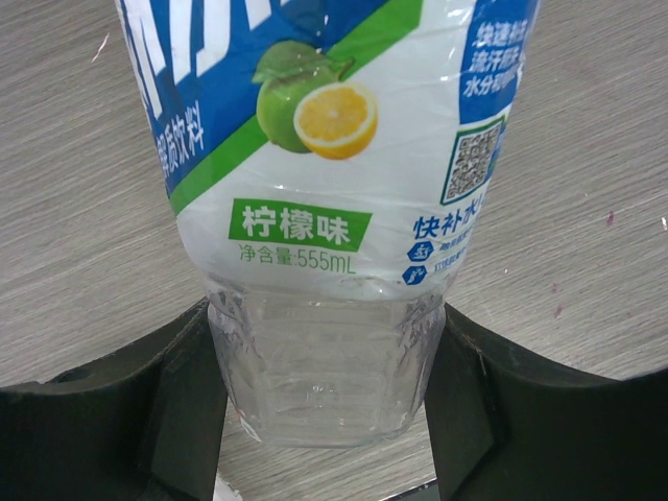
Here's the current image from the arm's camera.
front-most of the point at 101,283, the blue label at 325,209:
blue label at 325,209
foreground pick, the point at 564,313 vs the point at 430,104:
point at 430,104
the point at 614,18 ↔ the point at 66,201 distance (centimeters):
41.4
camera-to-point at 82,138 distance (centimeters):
29.8
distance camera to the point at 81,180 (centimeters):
29.5
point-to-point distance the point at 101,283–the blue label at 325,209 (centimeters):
27.3
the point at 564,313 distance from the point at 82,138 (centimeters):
36.1
